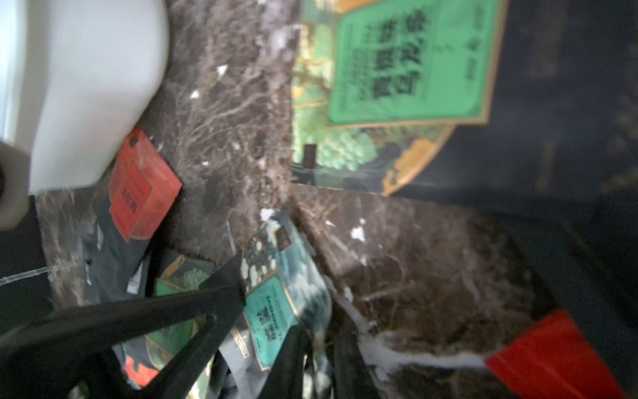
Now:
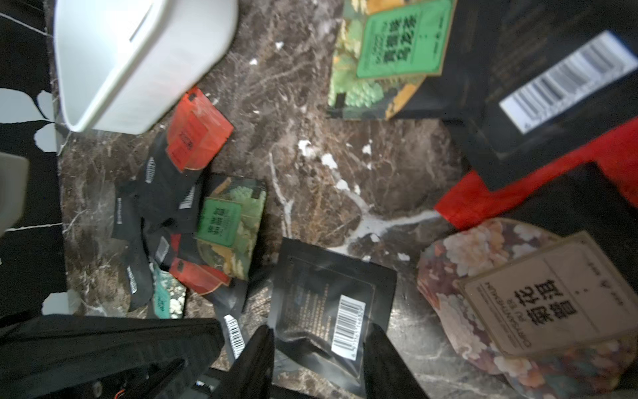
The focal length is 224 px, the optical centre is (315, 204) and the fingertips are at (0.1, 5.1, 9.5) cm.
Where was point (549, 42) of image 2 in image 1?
out of view
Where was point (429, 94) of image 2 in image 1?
[466, 160]
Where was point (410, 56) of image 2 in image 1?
[421, 87]
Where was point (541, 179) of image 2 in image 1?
out of view
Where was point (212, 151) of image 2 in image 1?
[159, 214]
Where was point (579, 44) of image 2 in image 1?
out of view
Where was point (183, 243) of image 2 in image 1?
[134, 338]
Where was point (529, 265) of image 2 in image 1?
out of view
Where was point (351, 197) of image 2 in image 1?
[340, 303]
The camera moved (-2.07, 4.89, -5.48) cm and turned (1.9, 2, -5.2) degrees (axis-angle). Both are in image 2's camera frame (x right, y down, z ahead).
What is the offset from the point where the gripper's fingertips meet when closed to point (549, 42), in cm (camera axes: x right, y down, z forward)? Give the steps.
Same point in image 1: out of view, so can't triangulate
Estimated depth ≈ 9.5 cm
Right of the camera ≈ 10.0 cm
Down from the camera ≈ -6.5 cm
From the fingertips = (right, down, depth) - fingertips = (10.0, -6.5, 9.5) - (0.1, 5.1, 9.5) = (9.9, -11.6, 0.0) cm
Between the fingers? no
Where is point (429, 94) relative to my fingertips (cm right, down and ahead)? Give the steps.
Same point in image 1: (466, 160)
Lens distortion: small
Without the rotation = (466, 160) rotated by (-1.9, -2, 5.2) degrees = (457, 182)
Disparity in y = 182 - 94 = 88 px
Pixels from centre = 182 - 204 = -22 px
Depth = (focal length · move down - pixels from centre · move ahead) / disparity = (224 · 4.89 - (-22) · (-5.48)) / 88 = (1095.36 - 120.56) / 88 = 974.8 / 88 = 11.1 cm
Right of the camera ≈ 5.7 cm
Down from the camera ≈ -5.1 cm
From the fingertips = (right, down, depth) - fingertips = (5.7, -5.1, 11.1) - (0.1, 5.1, 9.5) = (5.6, -10.2, 1.6) cm
Between the fingers? no
